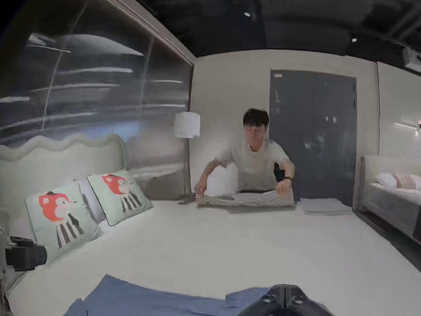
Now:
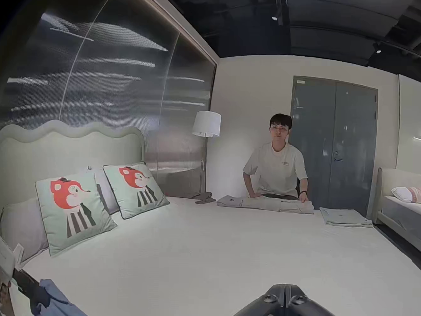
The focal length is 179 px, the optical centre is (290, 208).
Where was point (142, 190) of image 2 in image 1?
[126, 196]
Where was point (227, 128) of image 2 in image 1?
[209, 127]
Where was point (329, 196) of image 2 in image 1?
[313, 188]
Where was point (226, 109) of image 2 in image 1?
[206, 108]
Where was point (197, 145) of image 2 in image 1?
[179, 146]
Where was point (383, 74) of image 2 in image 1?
[361, 62]
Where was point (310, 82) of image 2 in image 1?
[288, 75]
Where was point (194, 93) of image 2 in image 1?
[173, 94]
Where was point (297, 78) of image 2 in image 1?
[274, 72]
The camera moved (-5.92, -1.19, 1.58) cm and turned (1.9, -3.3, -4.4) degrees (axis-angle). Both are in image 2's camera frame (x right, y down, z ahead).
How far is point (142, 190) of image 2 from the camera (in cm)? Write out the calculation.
In image 1: (126, 196)
Lens distortion: too large to triangulate
Depth ≈ 91.1 cm
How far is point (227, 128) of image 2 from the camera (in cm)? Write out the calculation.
In image 1: (209, 127)
Lens distortion: too large to triangulate
Depth ≈ 259.4 cm
